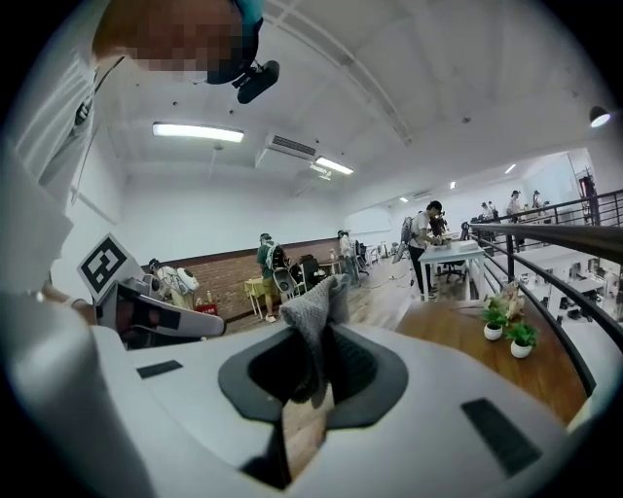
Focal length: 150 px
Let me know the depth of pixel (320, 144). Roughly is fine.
Around 2.8 m.
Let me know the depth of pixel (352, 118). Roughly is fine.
Around 2.2 m.
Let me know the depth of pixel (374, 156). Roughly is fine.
Around 3.5 m.
